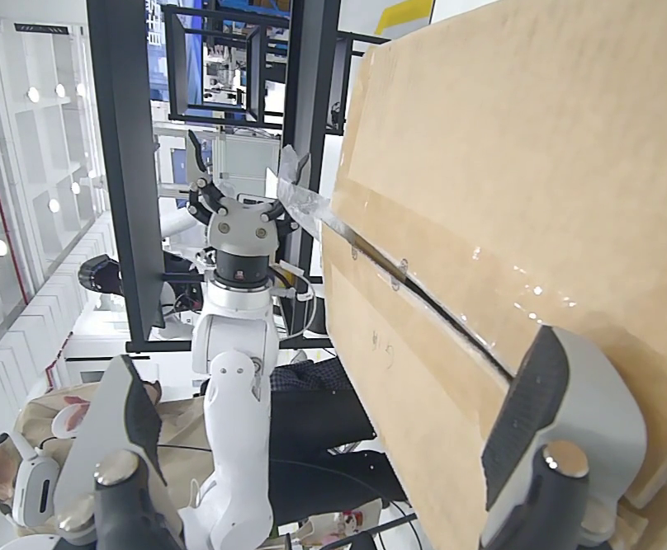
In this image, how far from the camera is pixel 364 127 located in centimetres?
29.9

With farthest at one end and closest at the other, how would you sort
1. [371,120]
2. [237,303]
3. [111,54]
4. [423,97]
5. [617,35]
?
1. [111,54]
2. [237,303]
3. [371,120]
4. [423,97]
5. [617,35]

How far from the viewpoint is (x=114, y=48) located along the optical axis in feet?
2.126

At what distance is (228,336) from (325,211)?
0.204m

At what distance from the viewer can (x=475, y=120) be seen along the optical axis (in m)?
0.171

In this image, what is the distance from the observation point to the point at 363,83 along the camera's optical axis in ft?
0.999

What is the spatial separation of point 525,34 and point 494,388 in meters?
0.132

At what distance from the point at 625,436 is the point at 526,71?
0.420 feet

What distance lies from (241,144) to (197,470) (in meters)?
2.394

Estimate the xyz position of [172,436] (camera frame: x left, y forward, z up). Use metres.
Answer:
(0.380, 0.914, -0.383)

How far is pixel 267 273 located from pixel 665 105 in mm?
402

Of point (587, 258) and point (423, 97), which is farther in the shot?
point (423, 97)

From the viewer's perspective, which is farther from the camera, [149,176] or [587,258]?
[149,176]

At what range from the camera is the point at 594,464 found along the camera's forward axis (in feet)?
0.241

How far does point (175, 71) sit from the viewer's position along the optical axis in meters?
1.471

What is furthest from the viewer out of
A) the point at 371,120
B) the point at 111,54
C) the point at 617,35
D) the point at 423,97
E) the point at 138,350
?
the point at 138,350

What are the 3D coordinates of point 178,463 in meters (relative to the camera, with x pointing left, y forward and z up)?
(0.351, 0.868, -0.427)

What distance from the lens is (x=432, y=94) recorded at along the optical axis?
0.207 m

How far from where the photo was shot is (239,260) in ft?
1.437

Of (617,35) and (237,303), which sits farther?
(237,303)

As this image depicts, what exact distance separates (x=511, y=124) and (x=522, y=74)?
18mm

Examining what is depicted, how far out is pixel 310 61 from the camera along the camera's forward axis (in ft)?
2.459

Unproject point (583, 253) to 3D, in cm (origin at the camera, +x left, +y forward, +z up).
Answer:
(-7.6, 11.9, 0.6)
